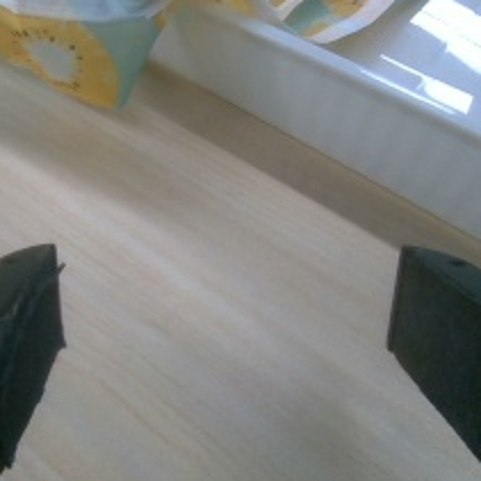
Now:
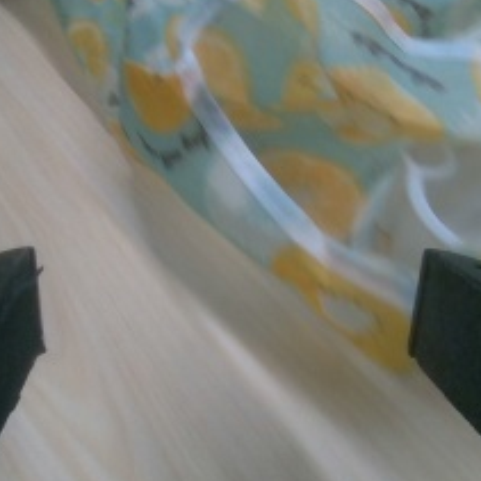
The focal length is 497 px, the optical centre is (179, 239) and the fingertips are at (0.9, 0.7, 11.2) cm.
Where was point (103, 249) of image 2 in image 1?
out of view
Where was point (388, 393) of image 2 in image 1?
[138, 145]
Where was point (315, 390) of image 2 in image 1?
[72, 161]
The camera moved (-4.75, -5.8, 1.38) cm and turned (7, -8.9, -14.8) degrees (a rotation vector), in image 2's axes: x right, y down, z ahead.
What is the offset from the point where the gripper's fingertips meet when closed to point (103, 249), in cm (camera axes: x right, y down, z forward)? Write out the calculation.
Same point in image 1: out of view, so can't triangulate
Depth by eye ≈ 19.0 cm
Right of the camera = (x − centre x) × depth / focal length = (103 − 179) × 19.0 / 497 = -2.9 cm
Down from the camera = (y − centre y) × depth / focal length = (249 − 239) × 19.0 / 497 = 0.4 cm
From the fingertips = (right, down, depth) − fingertips = (-2.9, 0.4, 19.0) − (0.9, 0.7, 11.2) = (-3.8, -0.3, 7.8) cm
Would the fingertips close on that exact spot? no
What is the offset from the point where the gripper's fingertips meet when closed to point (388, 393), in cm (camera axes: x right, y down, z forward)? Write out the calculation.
Same point in image 1: (138, 145)
Lens distortion: small
With the camera's turn undone = (138, 145) rotated by (-7, 8.9, 14.8) degrees = (232, 209)
Disparity in y = 209 − 393 = -184 px
Pixels from centre = 209 − 239 = -30 px
Depth = (focal length × move down − pixels from centre × move ahead) / disparity = (497 × (-5.8) − (-30) × 1.38) / (-184) = (-2882.6 − (-41.4)) / (-184) = -2841.2 / (-184) = 15.4 cm
Right of the camera = (x − centre x) × depth / focal length = (388 − 179) × 15.4 / 497 = 6.5 cm
Down from the camera = (y − centre y) × depth / focal length = (393 − 239) × 15.4 / 497 = 4.8 cm
From the fingertips = (right, down, depth) − fingertips = (6.5, 4.8, 15.4) − (0.9, 0.7, 11.2) = (5.6, 4.1, 4.2) cm
Would the fingertips close on that exact spot? no
